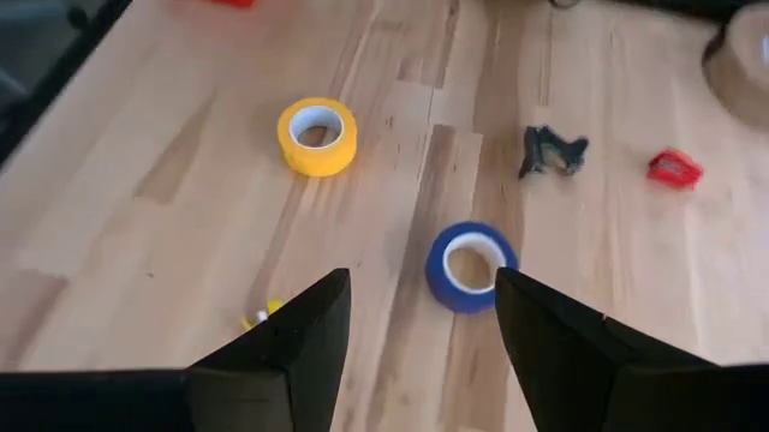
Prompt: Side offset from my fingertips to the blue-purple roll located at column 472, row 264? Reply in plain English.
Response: To be in line with the blue-purple roll located at column 472, row 264, the fingertips should slide 2.0 inches to the right.

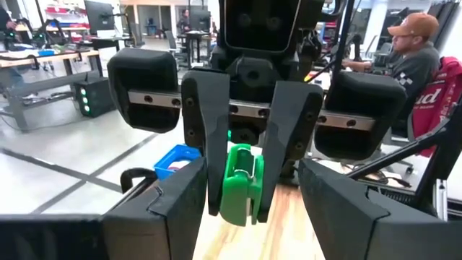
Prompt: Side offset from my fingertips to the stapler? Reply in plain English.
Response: To be in line with the stapler, the fingertips should slide 0.3 inches to the left.

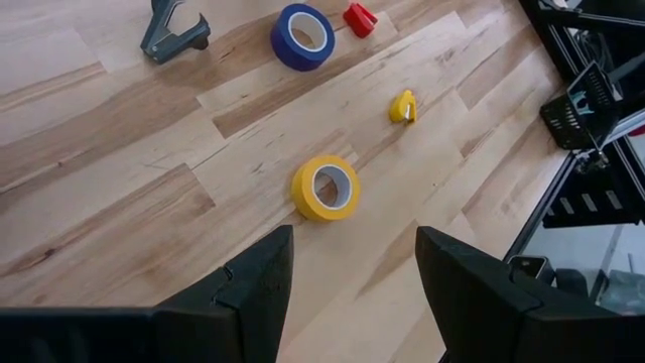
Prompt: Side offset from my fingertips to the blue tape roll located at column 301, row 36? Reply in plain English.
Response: To be in line with the blue tape roll located at column 301, row 36, the fingertips should slide 1.4 inches to the left.

